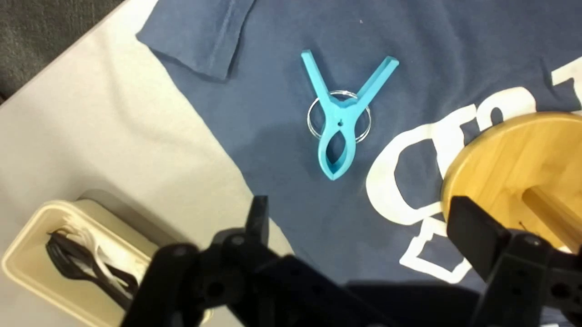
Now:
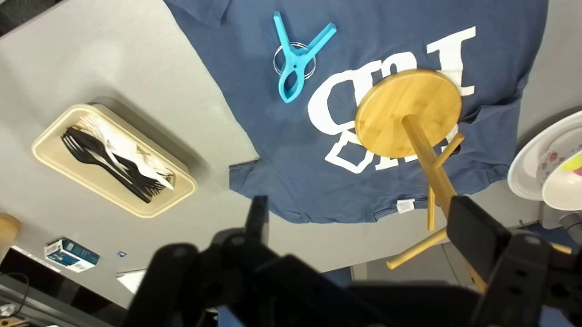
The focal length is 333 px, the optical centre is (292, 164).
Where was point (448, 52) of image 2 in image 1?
out of view
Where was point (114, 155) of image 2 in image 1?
[108, 266]
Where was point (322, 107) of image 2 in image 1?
[387, 184]
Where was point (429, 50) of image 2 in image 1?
[556, 80]
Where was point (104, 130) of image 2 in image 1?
[93, 233]
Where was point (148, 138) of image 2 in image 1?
[149, 242]
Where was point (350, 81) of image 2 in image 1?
[428, 142]
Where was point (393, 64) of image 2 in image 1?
[495, 109]
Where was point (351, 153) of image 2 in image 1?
[440, 252]
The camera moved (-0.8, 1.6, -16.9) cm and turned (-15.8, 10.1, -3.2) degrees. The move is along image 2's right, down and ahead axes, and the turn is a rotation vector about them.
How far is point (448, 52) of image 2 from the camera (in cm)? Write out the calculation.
Same point in image 1: out of view, so can't triangulate
Estimated depth ≈ 46.6 cm
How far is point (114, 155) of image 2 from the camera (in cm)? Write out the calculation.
Same point in image 1: (108, 266)
Lens distortion: small
With the camera's turn undone = (108, 266) rotated by (15.8, -10.1, 3.2) degrees = (29, 165)
Parallax in x = 29 − 114 = -85 px
Pixels from centre = 29 − 292 = -263 px
Depth = (focal length × move right − pixels from centre × move ahead) / parallax = (333 × (-0.8) − (-263) × (-16.9)) / (-85) = (-266.4 − 4444.7) / (-85) = -4711.1 / (-85) = 55.4 cm
